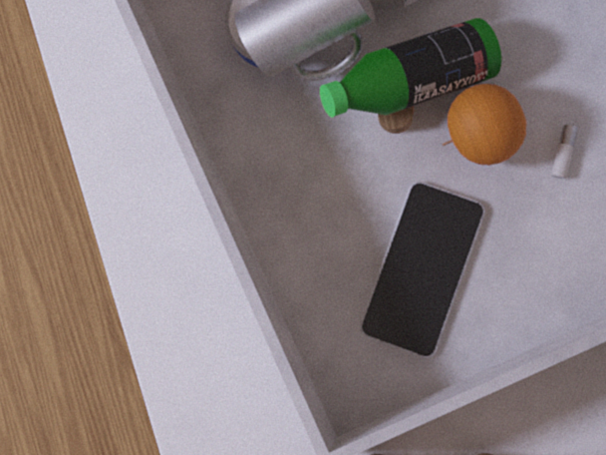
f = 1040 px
- Work out how far the phone at <422, 269> is from the camera's viewpoint. Use centimeters. A rough figure will do. Digits only.
= 98
- How far off is the spot at pixel <471, 391> from the battery at <564, 152> (centimeters)? A rough figure will do. Digits only.
= 26
- Estimate the distance that separates the bottle at <417, 70> and the phone at <422, 269>. Use centimeters. A rough figure will do. Digits only.
= 19
- I want to know how far the battery at <564, 152> is from the camera. Use centimeters. A rough figure will do. Digits only.
= 98
- Next, the distance between the spot at pixel <545, 337> and the spot at pixel <327, 188>. Use centimeters. A rough figure will do. Digits only.
= 25
- I want to know how far the bottle at <417, 70> is from the camera. Use centimeters. A rough figure will do. Digits only.
= 92
- camera to the spot at pixel <350, 30> distance pls
Use centimeters. A rough figure will do. Digits only.
= 92
